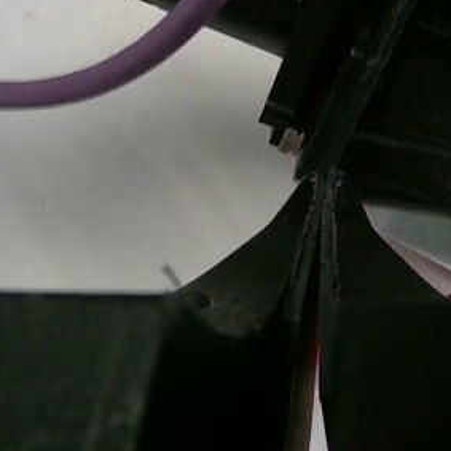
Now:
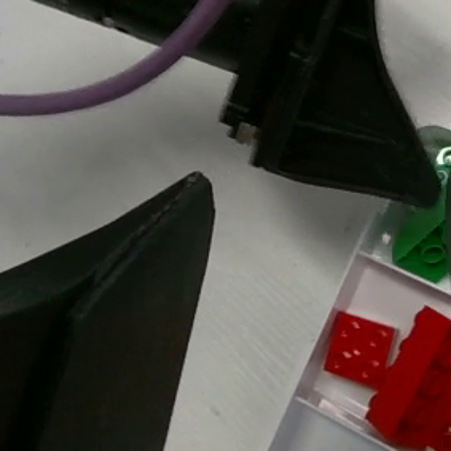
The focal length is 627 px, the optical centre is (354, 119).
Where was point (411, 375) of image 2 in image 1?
hidden
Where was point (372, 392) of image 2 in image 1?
hidden
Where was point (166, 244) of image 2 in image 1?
on the gripper
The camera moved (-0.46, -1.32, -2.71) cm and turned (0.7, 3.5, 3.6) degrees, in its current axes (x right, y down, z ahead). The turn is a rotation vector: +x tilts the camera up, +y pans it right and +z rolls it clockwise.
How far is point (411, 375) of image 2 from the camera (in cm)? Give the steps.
Match in image 1: hidden, so can't triangulate
Estimated depth ≈ 30.6 cm
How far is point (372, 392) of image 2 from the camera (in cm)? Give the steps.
Match in image 1: hidden, so can't triangulate
Estimated depth ≈ 33.7 cm
